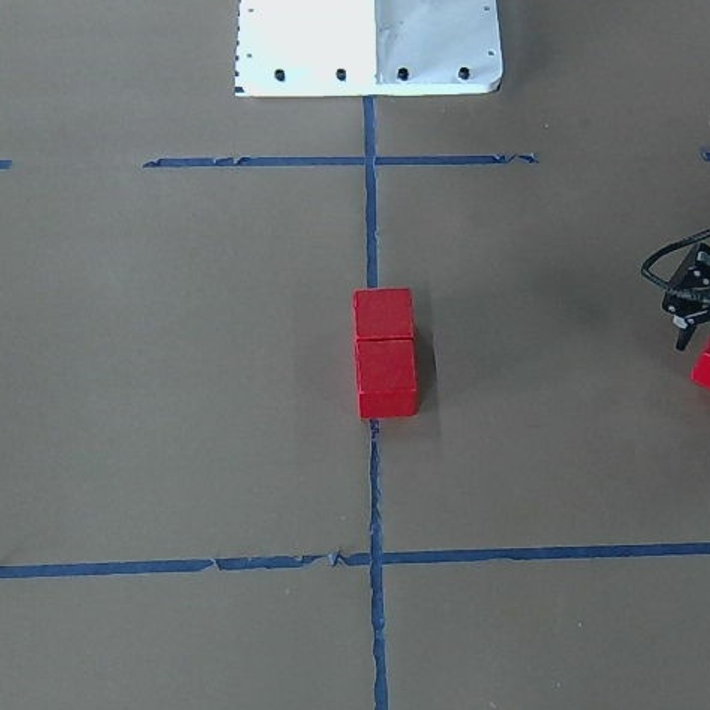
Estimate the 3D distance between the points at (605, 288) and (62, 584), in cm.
53.4
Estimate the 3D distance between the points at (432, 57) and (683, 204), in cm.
29.0
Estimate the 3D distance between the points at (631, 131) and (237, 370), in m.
0.458
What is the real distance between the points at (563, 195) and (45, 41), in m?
0.541
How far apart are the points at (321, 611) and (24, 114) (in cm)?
57.9
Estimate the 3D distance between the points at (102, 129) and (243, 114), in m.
0.137
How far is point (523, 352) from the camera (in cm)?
91.9
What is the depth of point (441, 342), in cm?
91.9
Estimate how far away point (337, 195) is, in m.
0.974
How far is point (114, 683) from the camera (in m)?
0.786
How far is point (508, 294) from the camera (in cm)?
94.1
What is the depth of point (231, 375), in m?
0.893
